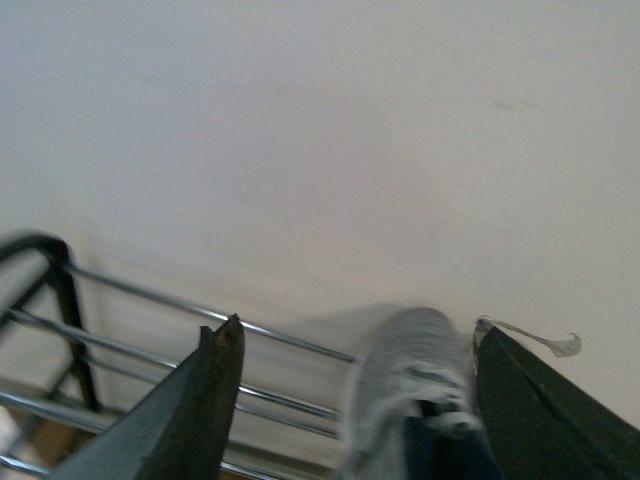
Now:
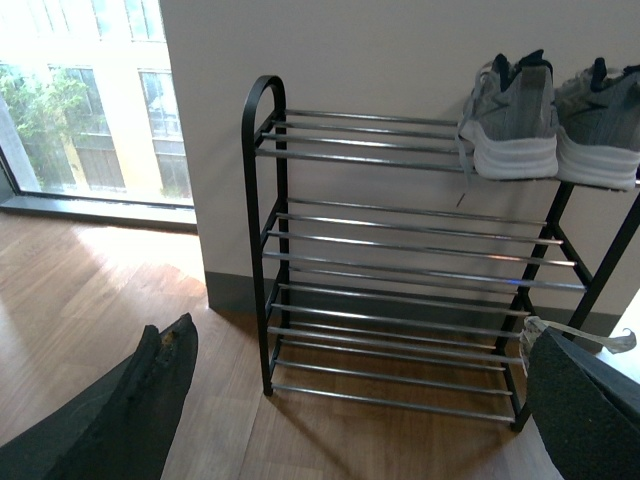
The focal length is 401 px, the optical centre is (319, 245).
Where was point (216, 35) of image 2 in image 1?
out of view
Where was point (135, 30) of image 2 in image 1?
out of view
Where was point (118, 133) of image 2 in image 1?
out of view
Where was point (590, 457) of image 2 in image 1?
on the gripper
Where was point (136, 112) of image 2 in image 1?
out of view
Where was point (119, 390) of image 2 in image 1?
on the gripper
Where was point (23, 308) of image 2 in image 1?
out of view
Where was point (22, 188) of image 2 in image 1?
out of view
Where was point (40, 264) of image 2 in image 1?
out of view
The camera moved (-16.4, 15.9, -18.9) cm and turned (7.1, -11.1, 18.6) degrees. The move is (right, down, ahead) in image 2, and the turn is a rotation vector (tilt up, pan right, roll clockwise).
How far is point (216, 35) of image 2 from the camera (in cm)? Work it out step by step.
Same point in image 1: out of view, so can't triangulate
Depth ≈ 61.2 cm
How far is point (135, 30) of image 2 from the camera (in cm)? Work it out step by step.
Same point in image 1: out of view, so can't triangulate
Depth ≈ 113.5 cm
